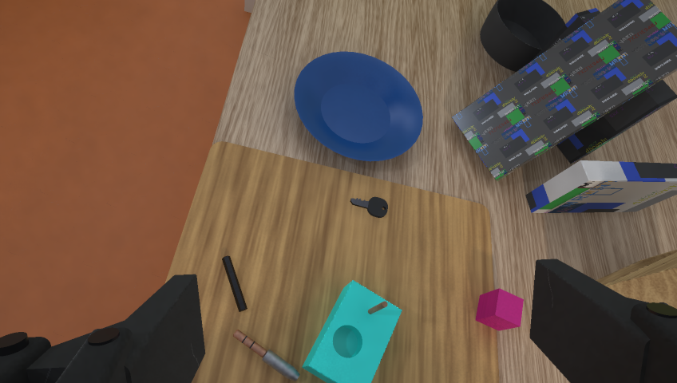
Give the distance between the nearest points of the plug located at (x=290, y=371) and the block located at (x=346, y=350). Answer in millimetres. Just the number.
5
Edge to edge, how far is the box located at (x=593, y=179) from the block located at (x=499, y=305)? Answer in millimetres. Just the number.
122
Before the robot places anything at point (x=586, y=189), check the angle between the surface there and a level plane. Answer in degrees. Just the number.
90
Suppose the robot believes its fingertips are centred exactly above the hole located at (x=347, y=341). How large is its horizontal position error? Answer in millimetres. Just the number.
56
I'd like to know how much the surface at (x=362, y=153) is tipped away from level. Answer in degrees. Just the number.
31
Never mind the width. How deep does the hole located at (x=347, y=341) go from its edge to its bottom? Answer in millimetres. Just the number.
13
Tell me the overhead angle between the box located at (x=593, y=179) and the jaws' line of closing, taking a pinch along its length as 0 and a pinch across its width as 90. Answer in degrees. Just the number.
4
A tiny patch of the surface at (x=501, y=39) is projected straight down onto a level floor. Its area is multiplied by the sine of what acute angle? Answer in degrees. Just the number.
3
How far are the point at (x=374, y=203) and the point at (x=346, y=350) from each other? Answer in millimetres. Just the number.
144
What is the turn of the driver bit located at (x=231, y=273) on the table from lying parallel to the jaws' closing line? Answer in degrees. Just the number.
69
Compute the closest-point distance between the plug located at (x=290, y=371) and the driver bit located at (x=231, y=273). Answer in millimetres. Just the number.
14
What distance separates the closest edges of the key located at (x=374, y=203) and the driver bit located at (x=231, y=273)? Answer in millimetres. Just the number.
127
